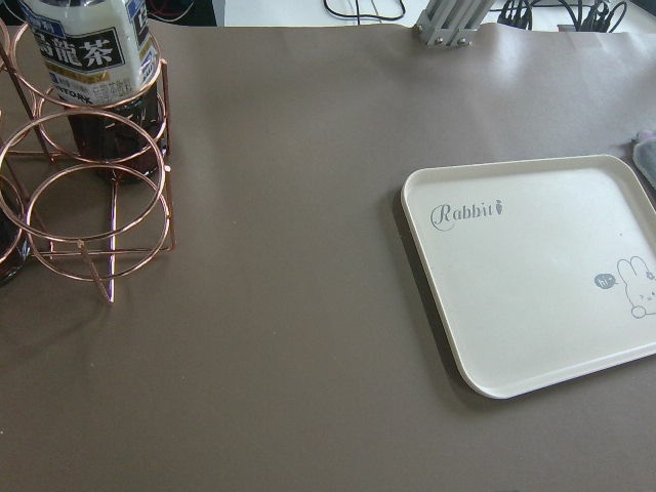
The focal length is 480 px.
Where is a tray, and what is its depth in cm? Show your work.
Location: (536, 248)
Edge pixels: (515, 162), (579, 375)
Size in the image = √((579 - 515)² + (375 - 162)²) = 222 px
True size ≈ 22.5 cm
Depth = focal length · true size / size in the image = 480 · 22.5 / 222 = 48.6 cm
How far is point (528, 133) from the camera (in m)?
0.547
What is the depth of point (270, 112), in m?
0.462
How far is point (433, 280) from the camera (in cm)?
42.0
